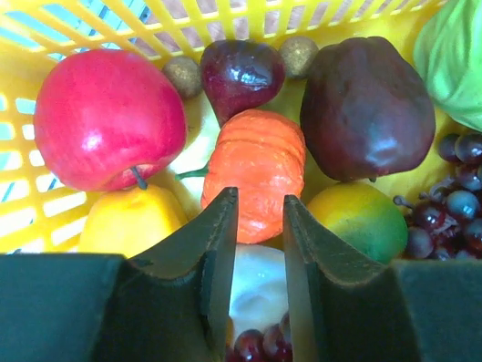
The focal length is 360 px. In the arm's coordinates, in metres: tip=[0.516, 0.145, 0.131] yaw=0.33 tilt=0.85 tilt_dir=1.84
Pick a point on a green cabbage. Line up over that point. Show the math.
Green cabbage: pixel (480, 51)
Spot straight below the gripper: (255, 189)
Gap right in the picture ~ 0.111 m
Gap up in the picture ~ 0.072 m
Picture right, in the arm's axes = (cos(yaw), sin(yaw)) = (cos(0.33), sin(0.33)) = (0.946, 0.324)
Picture up, in the arm's axes = (-sin(yaw), cos(yaw)) = (-0.324, 0.946)
Move = gap right * picture right + gap up * picture up = 0.111 * (0.946, 0.324) + 0.072 * (-0.324, 0.946) = (0.082, 0.104) m
Target = tip + move = (0.516, 0.145) + (0.082, 0.104) = (0.598, 0.249) m
Distance to move = sqrt(0.082**2 + 0.104**2) = 0.132 m
Lined up to begin with (within 0.02 m)? 0.132 >= 0.02, so no
